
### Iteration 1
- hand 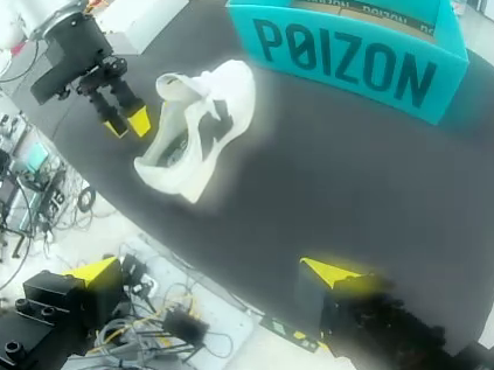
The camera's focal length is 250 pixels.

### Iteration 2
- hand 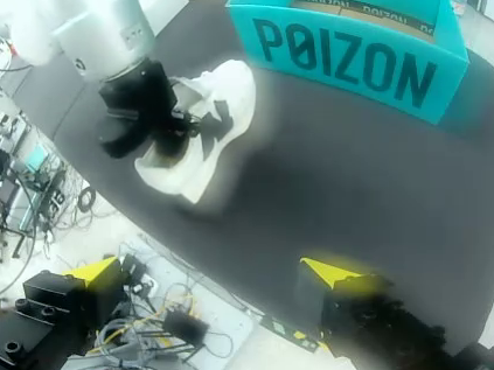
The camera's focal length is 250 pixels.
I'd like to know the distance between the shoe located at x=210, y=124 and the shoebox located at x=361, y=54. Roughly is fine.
I get 267 millimeters.

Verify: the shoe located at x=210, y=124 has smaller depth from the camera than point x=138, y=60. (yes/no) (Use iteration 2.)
no

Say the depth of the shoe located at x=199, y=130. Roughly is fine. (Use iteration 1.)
Depth: 357 millimeters.

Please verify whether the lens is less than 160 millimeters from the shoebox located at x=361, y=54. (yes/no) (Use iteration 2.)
no

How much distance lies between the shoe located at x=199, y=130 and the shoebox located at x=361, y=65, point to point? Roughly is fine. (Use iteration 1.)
Around 282 millimeters, point to point.

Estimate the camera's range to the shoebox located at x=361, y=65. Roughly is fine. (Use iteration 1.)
Somewhere near 333 millimeters.

